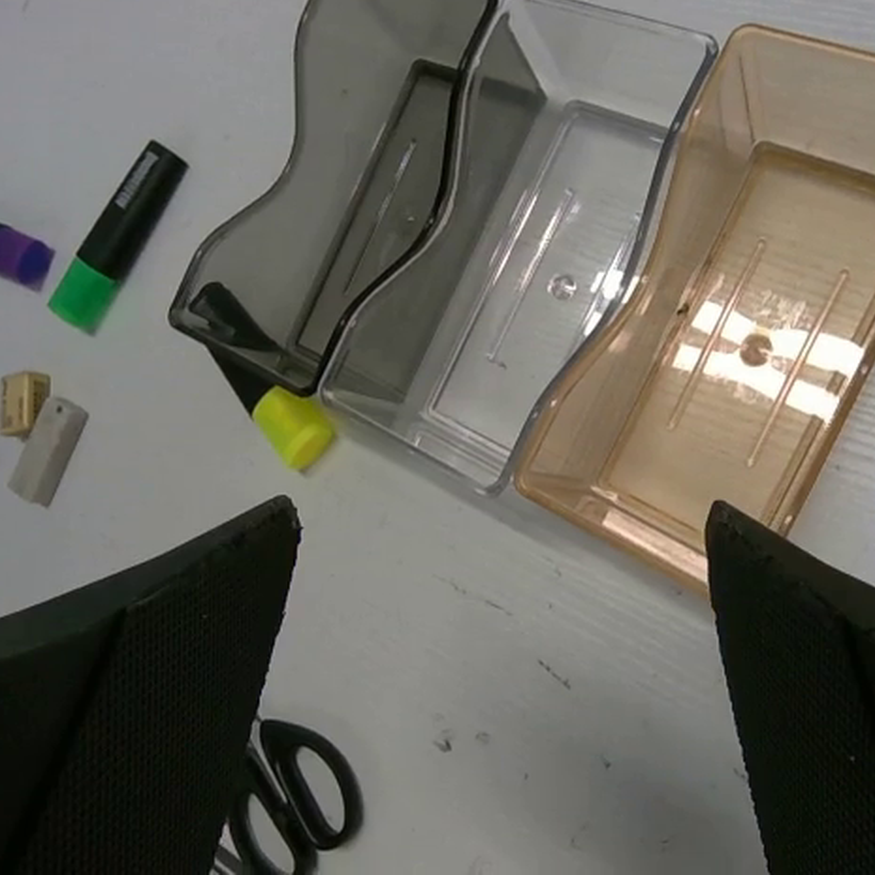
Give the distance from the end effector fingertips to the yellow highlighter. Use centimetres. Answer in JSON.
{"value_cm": 20.0}
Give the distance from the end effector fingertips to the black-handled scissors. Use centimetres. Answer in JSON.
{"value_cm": 23.6}
